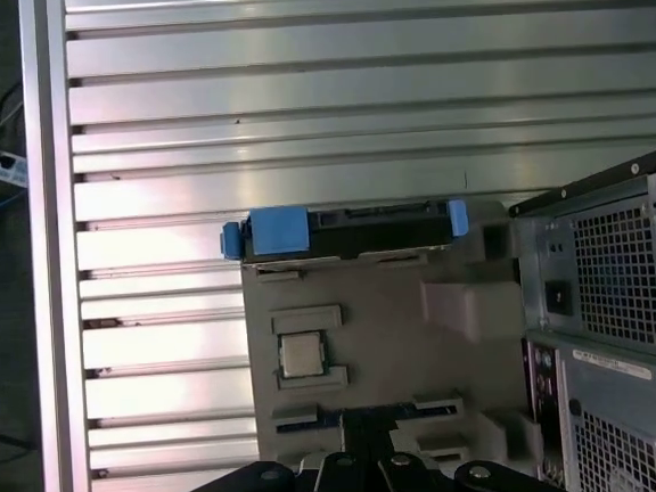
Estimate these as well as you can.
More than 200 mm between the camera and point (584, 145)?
yes

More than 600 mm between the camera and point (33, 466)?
yes

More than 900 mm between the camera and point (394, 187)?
no

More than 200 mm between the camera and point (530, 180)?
yes

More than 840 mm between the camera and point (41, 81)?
no

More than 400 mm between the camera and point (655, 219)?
no

